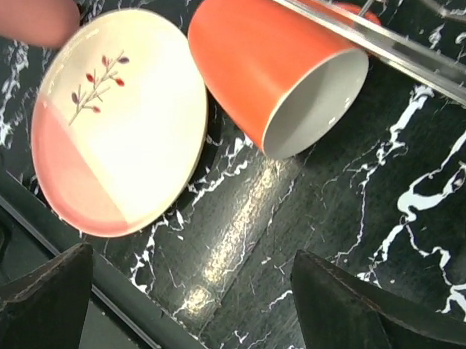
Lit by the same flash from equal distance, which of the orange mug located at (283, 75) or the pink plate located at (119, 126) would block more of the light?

the pink plate

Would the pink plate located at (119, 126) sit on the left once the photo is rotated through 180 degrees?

no

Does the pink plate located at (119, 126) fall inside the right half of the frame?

no

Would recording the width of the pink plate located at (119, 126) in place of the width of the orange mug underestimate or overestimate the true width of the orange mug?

overestimate

